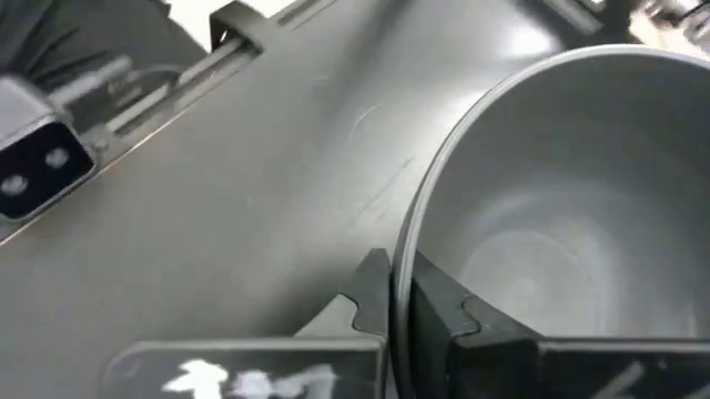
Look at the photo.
The camera is separated from the dark tabletop located at column 255, row 155 by 214 mm.
The surface at column 605, row 150 appears at a camera distance of 139 mm.
The range from the camera to the surface at column 555, row 111 is 126 mm.
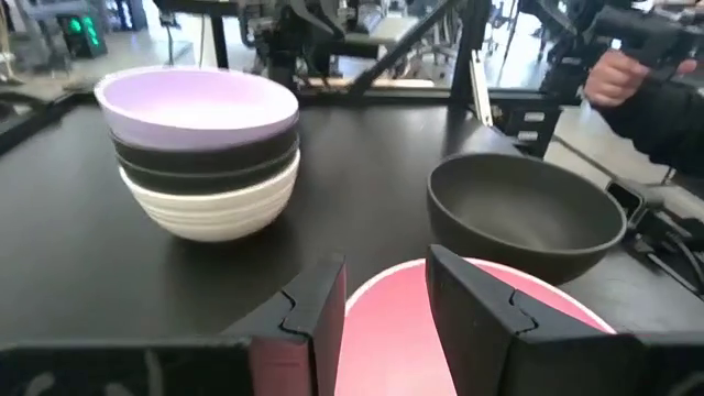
The camera is separated from the surface at column 618, row 86 by 439 mm.
The hand controller located at column 651, row 44 appears at a camera distance of 410 mm.
The range from the camera to the surface at column 209, row 308 is 266 mm.
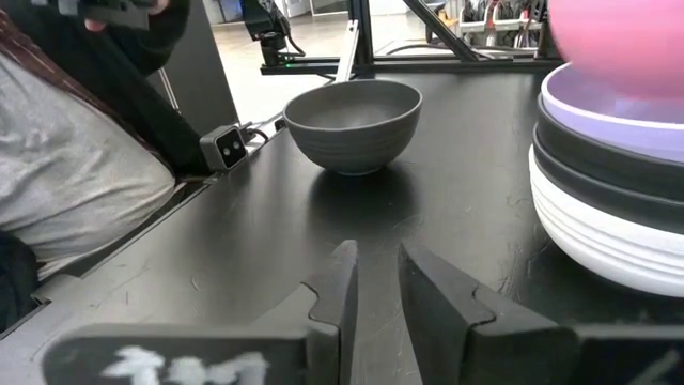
The camera is separated from the white bowl located at column 599, row 251 by 190 mm.
The surface at column 268, row 181 appears at a camera distance of 409 mm.
The range from the camera to the surface at column 450, row 214 is 313 mm.
